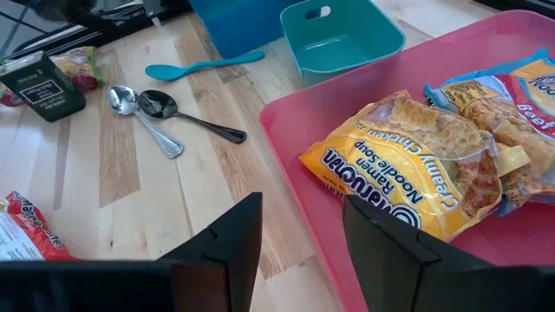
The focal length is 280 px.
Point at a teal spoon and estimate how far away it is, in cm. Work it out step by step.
Location: (204, 63)
Edges: (147, 74), (260, 59)
Size in pixels = sqrt((260 - 147)^2 + (74 - 59)^2) = 114 px
Real size ≈ 16.8 cm
Depth = focal length * real size / size in pixels = 280 * 16.8 / 114 = 41.3 cm
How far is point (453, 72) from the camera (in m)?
0.262
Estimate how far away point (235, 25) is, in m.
0.387
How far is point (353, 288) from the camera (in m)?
0.199
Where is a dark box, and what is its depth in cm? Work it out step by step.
Location: (42, 82)
Edges: (25, 102), (60, 70)
Size in pixels = sqrt((60 - 25)^2 + (102 - 70)^2) = 47 px
Real size ≈ 6.5 cm
Depth = focal length * real size / size in pixels = 280 * 6.5 / 47 = 38.7 cm
